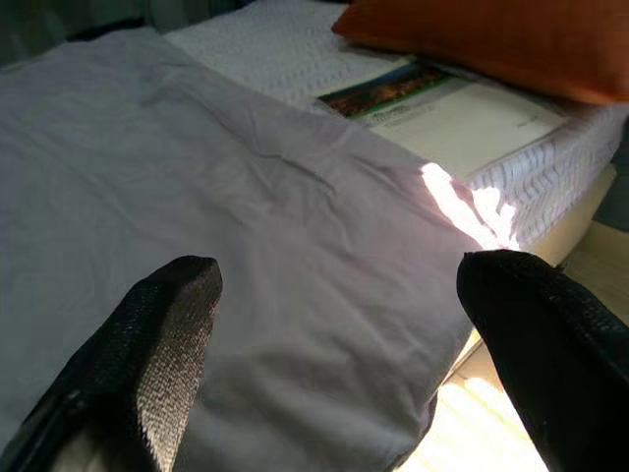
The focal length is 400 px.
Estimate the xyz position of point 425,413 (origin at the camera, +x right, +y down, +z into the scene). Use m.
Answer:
(0.083, 0.136, 0.305)

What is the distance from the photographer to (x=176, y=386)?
0.072 metres

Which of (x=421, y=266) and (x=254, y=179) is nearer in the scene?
(x=421, y=266)

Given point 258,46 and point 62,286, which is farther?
point 258,46

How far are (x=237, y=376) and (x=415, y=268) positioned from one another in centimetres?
15.9

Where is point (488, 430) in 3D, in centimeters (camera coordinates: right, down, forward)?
(30.5, 34.2, 70.0)

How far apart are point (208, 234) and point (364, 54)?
529 mm

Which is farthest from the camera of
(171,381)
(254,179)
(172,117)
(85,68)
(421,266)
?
(85,68)

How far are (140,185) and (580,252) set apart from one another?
0.954 metres

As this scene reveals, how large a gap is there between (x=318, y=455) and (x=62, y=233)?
320mm

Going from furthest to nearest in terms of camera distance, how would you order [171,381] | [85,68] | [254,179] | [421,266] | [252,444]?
[85,68], [254,179], [421,266], [252,444], [171,381]

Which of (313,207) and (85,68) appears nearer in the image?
(313,207)

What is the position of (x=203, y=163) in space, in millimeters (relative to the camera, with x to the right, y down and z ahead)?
(-131, -85, 462)

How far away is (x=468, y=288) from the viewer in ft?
0.328

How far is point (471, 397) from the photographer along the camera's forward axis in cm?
74.0

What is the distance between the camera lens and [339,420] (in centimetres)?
27.8

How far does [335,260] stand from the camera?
12.86 inches

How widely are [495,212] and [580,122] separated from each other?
195 millimetres

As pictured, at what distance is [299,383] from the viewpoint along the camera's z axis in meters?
0.273

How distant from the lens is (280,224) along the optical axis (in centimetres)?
35.9

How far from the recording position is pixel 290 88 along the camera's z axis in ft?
2.165

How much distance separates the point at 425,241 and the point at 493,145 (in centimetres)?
20.5

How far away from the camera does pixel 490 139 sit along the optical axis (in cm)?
47.3
